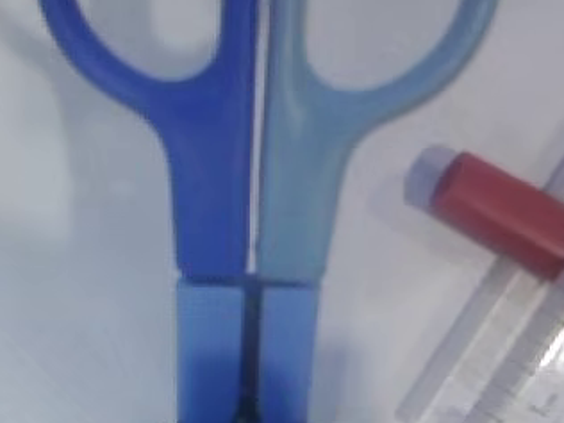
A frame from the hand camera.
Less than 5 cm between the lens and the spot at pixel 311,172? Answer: No.
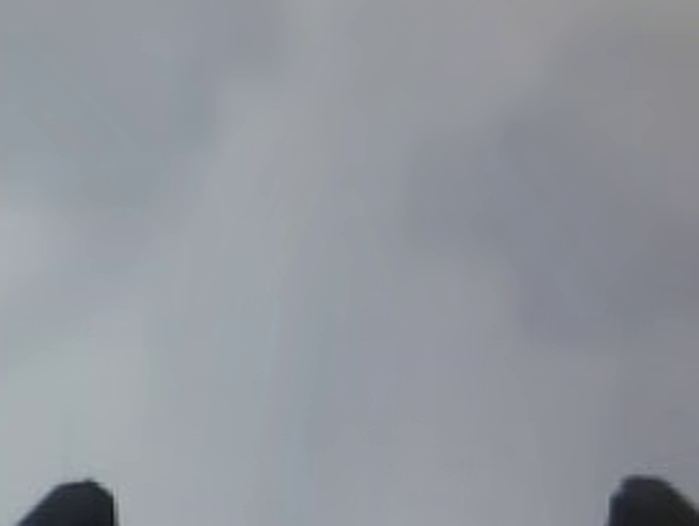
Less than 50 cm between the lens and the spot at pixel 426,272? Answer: Yes.
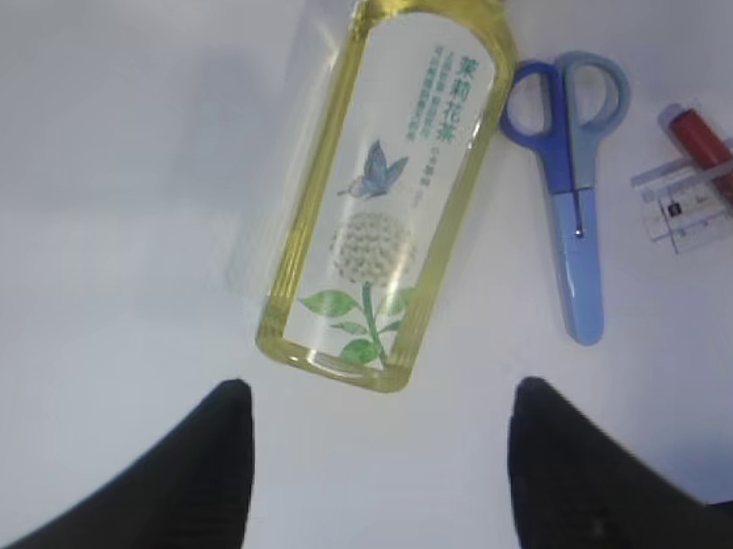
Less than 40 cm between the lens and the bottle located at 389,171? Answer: Yes.
